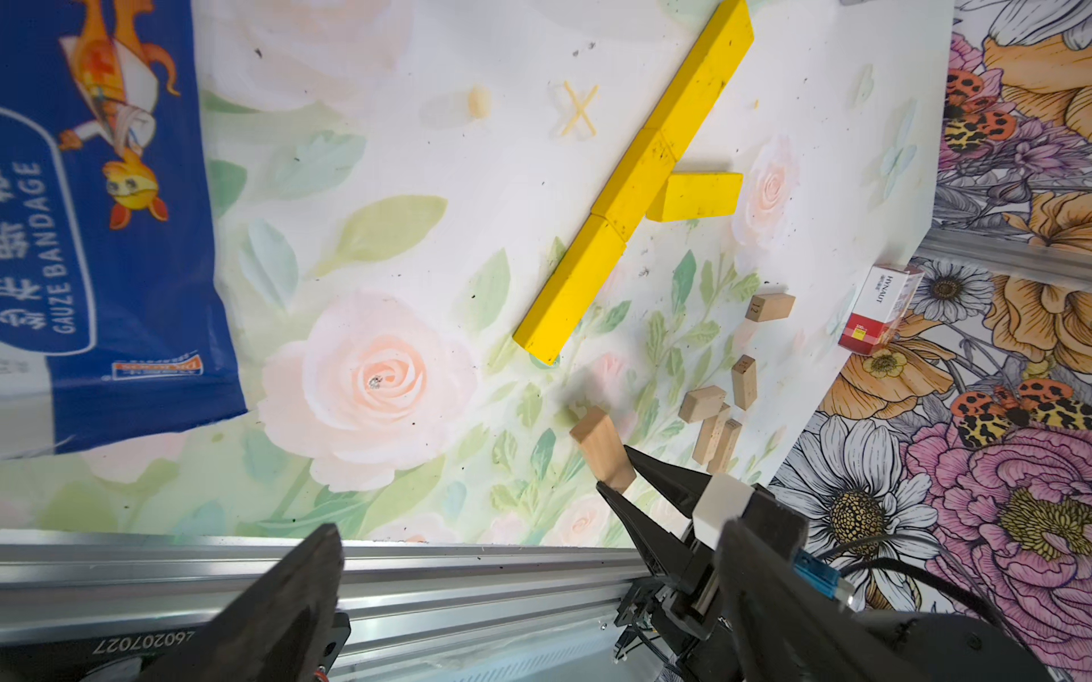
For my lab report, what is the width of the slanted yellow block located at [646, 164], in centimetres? roughly 3.0 centimetres
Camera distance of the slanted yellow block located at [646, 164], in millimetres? roughly 234 millimetres
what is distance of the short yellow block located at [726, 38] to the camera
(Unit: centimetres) roughly 23.3 centimetres
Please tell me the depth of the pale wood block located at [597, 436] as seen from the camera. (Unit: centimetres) roughly 28.9 centimetres
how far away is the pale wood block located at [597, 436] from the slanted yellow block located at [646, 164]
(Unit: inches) roughly 7.1 inches
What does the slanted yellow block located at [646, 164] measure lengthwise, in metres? roughly 0.058 metres
